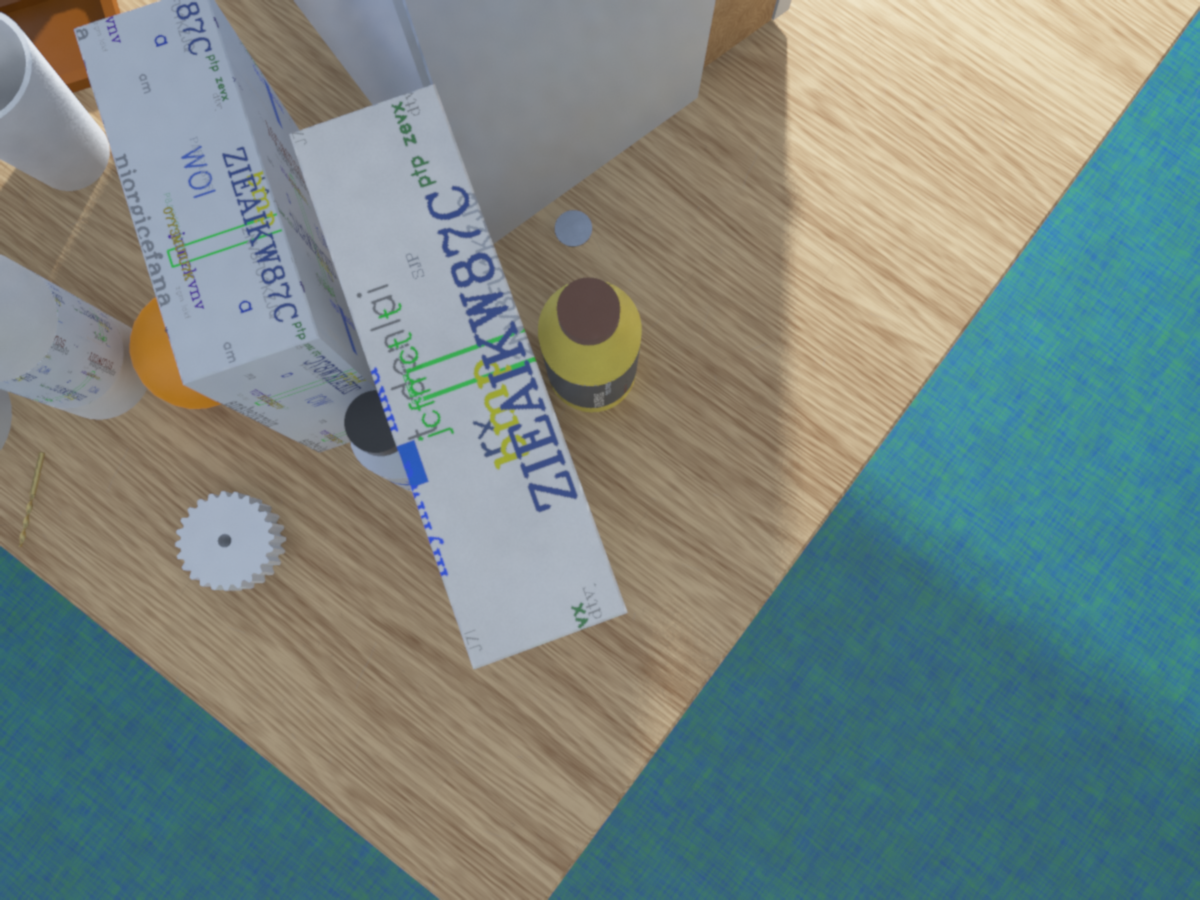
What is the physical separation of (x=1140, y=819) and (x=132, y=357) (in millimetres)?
1162

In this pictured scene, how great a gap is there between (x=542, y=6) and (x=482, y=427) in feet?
0.635

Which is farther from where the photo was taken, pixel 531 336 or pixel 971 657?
pixel 971 657

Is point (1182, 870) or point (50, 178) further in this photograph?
point (1182, 870)

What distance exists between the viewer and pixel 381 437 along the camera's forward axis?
52.2cm

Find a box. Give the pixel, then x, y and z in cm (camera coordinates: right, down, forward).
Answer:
(226, 219), at (-15.1, -9.3, 45.1)

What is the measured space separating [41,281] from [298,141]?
0.228 metres

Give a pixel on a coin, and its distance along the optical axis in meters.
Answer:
[573,228], 0.669 meters

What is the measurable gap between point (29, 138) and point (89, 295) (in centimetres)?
10.3

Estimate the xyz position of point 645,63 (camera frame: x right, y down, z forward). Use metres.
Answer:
(0.024, -0.202, 0.582)

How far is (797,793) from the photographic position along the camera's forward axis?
49.10 inches

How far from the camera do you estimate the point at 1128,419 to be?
4.267 feet

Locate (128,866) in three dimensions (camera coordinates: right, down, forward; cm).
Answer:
(-52.5, 46.4, 124.0)

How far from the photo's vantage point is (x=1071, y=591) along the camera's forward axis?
4.183 ft

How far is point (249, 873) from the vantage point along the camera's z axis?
123.9 centimetres

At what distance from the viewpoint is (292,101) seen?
683 millimetres

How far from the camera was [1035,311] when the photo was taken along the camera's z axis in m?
1.318

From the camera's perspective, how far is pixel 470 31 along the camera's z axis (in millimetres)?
439
